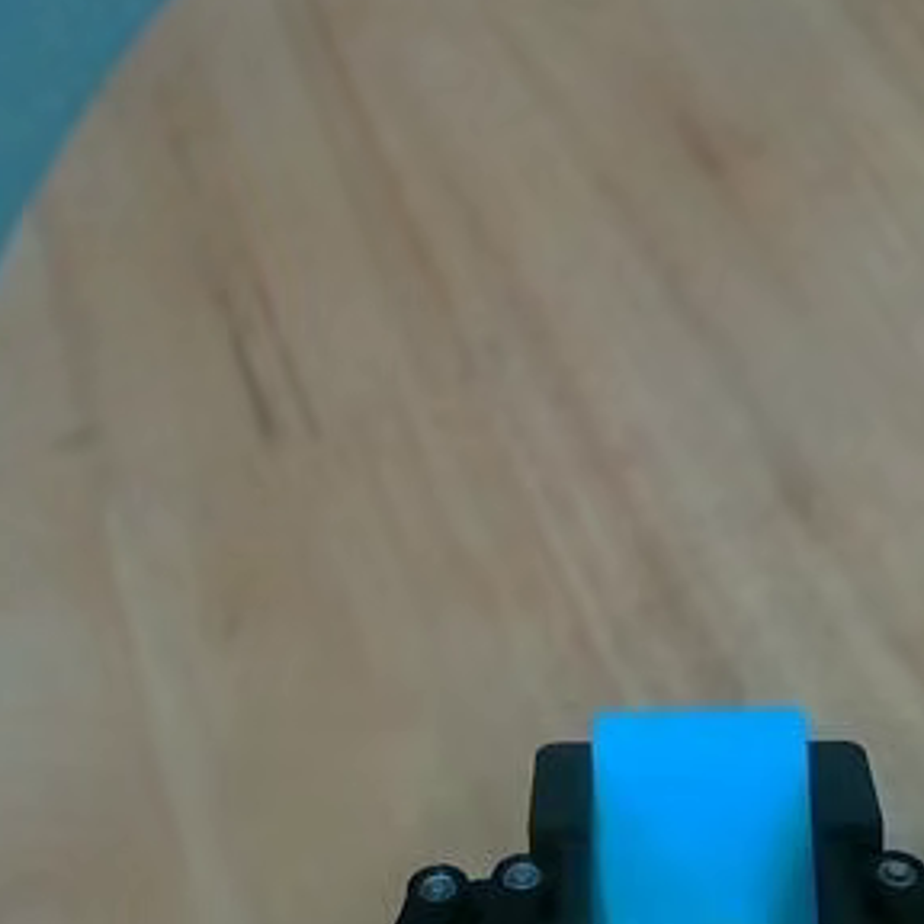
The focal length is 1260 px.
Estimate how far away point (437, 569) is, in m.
0.225
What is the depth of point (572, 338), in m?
0.245
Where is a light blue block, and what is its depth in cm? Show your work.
Pixel: (697, 787)
Opposite edges: (594, 824), (809, 820)
Size in the image = sqrt((809 - 594)^2 + (824 - 820)^2) = 215 px
Physical size: about 2.8 cm
Distance from the camera = focal length * physical size / size in the image = 1260 * 2.8 / 215 = 16.4 cm
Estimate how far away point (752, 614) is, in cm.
21.4
